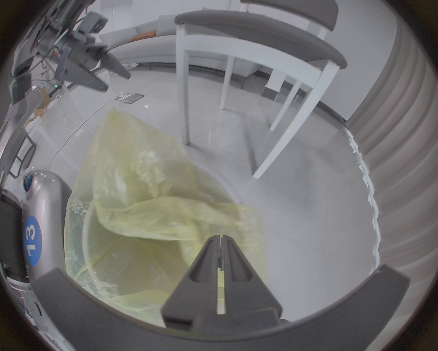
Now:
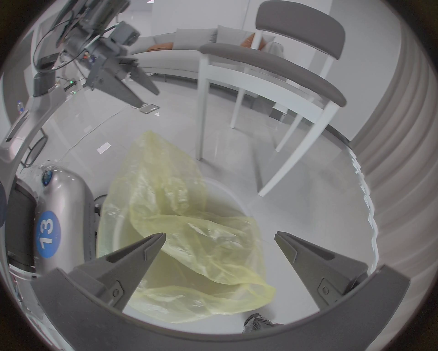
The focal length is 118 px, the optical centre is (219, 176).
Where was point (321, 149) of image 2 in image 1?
[318, 128]
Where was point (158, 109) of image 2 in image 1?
[142, 98]
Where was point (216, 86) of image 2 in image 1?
[202, 69]
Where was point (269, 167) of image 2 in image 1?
[264, 148]
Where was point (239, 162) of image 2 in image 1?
[230, 144]
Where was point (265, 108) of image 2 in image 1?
[257, 88]
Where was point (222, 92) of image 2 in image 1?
[209, 75]
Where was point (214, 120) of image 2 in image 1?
[202, 103]
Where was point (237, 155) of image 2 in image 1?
[228, 137]
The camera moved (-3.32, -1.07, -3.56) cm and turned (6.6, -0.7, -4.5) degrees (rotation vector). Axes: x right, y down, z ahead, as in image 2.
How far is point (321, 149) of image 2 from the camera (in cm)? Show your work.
Match in image 1: (318, 128)
Lens distortion: too large to triangulate
Estimated depth ≈ 89.5 cm
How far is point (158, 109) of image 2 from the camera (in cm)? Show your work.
Match in image 1: (142, 98)
Lens distortion: too large to triangulate
Estimated depth ≈ 78.4 cm
